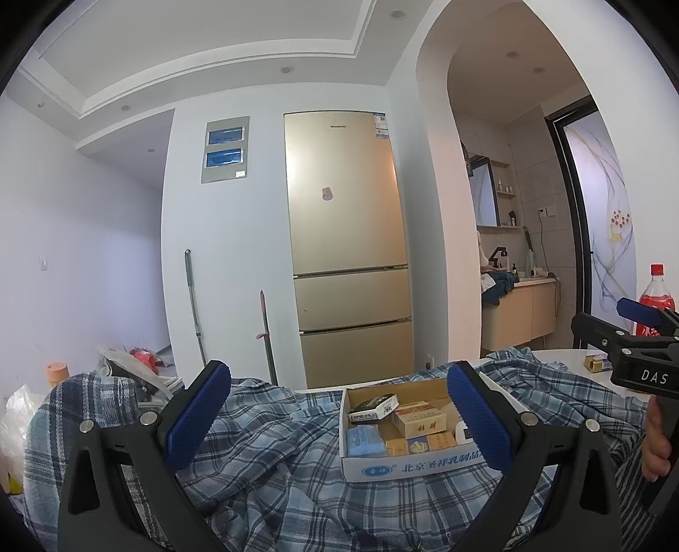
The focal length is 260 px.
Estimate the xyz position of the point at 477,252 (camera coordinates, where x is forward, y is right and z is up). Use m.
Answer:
(1.331, 0.787, 0.194)

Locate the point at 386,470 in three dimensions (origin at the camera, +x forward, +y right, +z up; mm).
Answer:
(222, 50, -194)

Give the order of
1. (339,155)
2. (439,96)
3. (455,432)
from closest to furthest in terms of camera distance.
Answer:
(455,432), (339,155), (439,96)

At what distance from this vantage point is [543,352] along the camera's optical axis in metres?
0.50

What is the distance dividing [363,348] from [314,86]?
190.9 cm

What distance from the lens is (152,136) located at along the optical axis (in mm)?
1698

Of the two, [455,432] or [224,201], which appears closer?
[455,432]

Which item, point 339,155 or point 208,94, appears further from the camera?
point 208,94

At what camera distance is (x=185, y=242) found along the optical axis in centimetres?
150.5

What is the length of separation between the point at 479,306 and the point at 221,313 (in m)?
1.59

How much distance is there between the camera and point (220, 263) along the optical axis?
1549 millimetres

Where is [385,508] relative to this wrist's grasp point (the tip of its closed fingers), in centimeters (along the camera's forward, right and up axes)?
(5.4, 4.6, -18.3)

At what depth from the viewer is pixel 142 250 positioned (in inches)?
104.10

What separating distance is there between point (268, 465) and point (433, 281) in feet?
4.59

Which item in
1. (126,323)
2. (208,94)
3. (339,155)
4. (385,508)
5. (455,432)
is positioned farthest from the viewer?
(126,323)

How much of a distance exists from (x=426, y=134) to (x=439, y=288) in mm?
911

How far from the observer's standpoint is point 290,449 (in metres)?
0.28

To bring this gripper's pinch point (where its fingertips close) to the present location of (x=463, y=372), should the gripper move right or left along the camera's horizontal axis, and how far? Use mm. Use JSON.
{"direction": "right", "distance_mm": 49}

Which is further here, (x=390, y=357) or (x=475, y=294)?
(x=475, y=294)

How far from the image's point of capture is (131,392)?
11.1 centimetres

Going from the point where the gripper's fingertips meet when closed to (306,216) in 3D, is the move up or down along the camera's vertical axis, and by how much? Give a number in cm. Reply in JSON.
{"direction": "up", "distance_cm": 34.3}

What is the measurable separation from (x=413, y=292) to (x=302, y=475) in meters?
1.61

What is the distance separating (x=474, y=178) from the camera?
74.75 inches

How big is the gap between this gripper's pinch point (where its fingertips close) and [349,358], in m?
1.07

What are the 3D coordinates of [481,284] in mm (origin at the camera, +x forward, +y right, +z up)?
(1379, 841, 13)

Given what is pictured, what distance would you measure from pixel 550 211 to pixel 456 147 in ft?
3.57

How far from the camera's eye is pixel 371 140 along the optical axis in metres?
1.14
